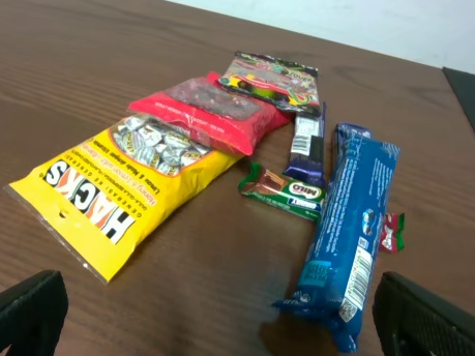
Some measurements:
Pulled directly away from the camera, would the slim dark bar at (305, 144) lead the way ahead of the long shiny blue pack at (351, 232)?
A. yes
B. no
A

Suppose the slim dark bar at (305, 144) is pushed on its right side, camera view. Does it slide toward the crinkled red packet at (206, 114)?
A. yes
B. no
A

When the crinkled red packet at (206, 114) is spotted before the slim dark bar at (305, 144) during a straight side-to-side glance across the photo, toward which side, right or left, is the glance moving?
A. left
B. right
B

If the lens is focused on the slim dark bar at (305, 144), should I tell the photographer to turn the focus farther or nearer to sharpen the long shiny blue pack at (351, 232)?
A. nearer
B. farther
A

